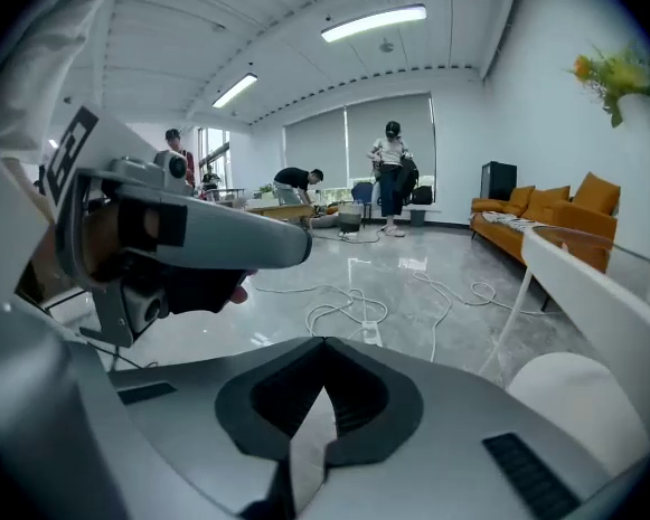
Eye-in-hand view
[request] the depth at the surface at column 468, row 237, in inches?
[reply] 76.0 inches.
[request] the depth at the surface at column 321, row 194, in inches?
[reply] 153.8 inches.
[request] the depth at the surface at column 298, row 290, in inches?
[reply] 37.5 inches.
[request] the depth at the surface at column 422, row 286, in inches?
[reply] 34.9 inches.
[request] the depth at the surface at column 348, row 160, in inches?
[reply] 130.6 inches.
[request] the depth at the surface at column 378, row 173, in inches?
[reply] 83.0 inches.
